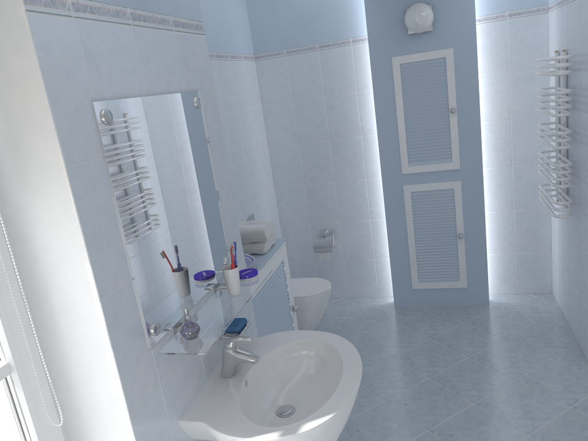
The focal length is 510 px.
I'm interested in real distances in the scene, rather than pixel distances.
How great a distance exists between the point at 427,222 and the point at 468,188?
1.25 ft

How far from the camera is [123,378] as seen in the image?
4.29 feet

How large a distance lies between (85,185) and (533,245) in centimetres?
345

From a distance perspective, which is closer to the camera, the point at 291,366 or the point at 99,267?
the point at 99,267

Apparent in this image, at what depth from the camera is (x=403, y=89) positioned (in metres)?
3.52

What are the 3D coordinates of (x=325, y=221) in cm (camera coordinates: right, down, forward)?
(26, 1, 416)

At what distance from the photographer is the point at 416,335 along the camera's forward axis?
11.6 ft

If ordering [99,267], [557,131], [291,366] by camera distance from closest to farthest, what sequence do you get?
[99,267], [291,366], [557,131]

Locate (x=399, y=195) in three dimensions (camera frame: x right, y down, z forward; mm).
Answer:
(778, -183, 3738)

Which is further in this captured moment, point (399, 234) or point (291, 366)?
point (399, 234)

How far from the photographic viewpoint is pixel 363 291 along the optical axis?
13.9 ft

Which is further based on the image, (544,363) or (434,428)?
(544,363)

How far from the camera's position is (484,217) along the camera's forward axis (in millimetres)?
3630

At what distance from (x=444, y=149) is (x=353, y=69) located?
0.89 m

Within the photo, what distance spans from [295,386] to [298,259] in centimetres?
246

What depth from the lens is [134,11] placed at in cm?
147

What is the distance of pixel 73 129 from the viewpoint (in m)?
1.19

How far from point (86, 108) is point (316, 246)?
9.70 ft

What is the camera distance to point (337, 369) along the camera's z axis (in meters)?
1.84

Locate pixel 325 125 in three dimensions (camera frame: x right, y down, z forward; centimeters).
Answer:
(24, -73, 393)

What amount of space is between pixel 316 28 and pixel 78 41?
9.15 feet

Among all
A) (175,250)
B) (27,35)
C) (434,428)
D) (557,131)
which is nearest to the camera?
(27,35)

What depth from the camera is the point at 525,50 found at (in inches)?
136
